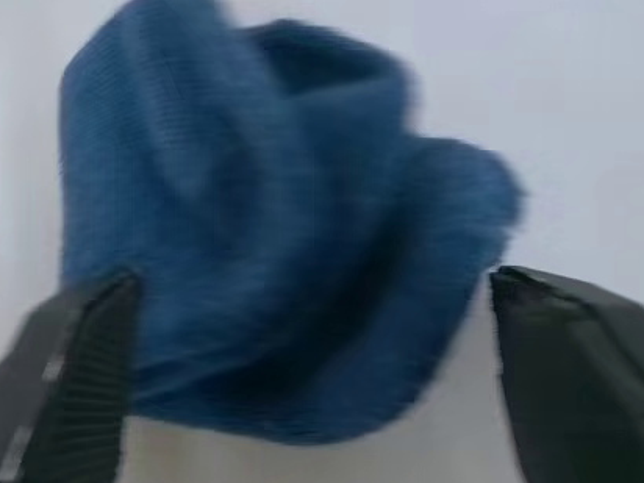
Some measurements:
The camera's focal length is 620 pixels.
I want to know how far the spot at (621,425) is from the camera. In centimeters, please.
6.9 centimeters.
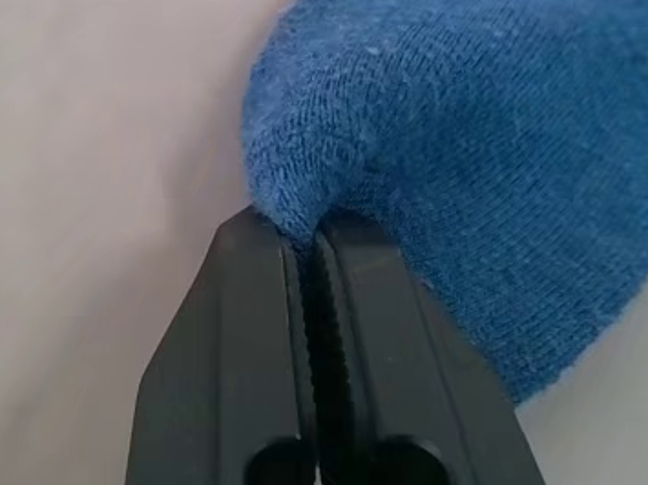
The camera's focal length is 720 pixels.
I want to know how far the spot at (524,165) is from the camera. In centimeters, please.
11.3 centimeters.
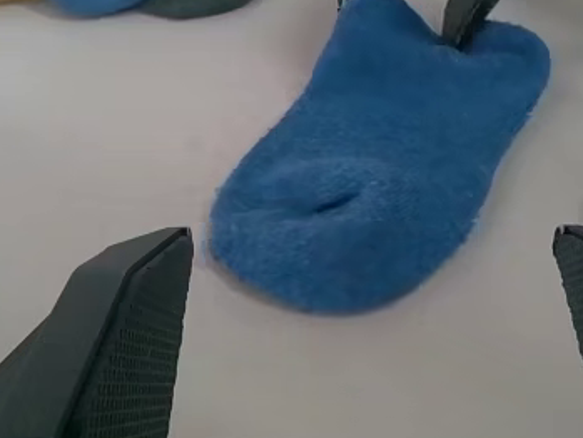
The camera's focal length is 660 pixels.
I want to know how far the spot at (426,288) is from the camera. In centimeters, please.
17.8 centimeters.
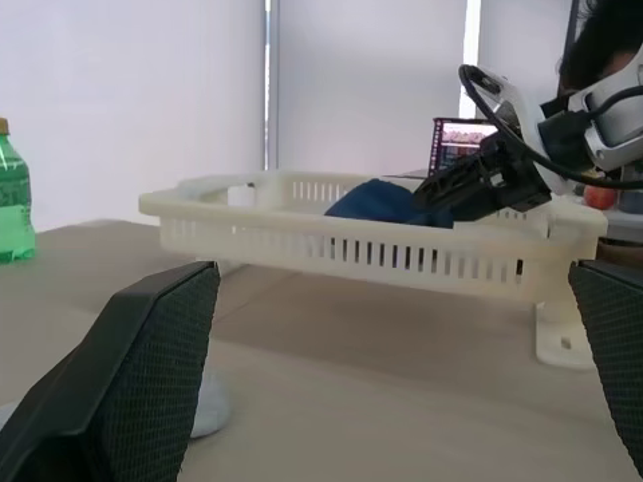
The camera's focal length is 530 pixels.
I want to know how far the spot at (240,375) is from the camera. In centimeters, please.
36.6 centimeters.
